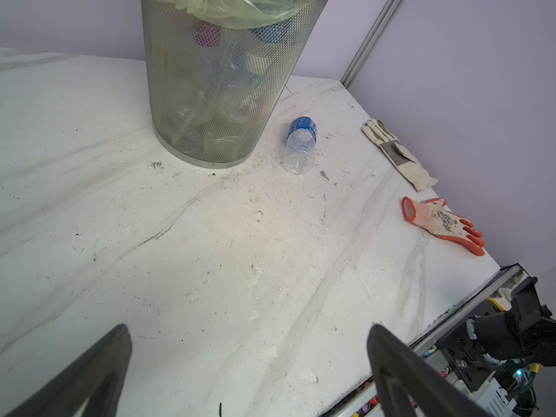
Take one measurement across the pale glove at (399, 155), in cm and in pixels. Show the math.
Real size ≈ 24.7 cm
Opposite edges: (367, 122), (429, 187)
Size in the image = sqrt((429 - 367)^2 + (187 - 122)^2) = 90 px
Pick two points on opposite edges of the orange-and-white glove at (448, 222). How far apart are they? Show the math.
Real size ≈ 21.6 cm
Opposite edges: (403, 197), (484, 242)
Size in the image = sqrt((484 - 403)^2 + (242 - 197)^2) = 93 px
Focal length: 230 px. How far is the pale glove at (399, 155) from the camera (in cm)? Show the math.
Distance = focal length * real size / size in the image = 230 * 24.7 / 90 = 63.1 cm
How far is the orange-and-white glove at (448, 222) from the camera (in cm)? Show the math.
Distance = focal length * real size / size in the image = 230 * 21.6 / 93 = 53.4 cm
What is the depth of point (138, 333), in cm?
27.3
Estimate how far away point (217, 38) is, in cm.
27.5
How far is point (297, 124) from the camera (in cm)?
51.9
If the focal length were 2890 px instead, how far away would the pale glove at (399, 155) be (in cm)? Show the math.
Distance = focal length * real size / size in the image = 2890 * 24.7 / 90 = 793.1 cm
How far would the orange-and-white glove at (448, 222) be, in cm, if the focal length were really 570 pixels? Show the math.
Distance = focal length * real size / size in the image = 570 * 21.6 / 93 = 132.4 cm
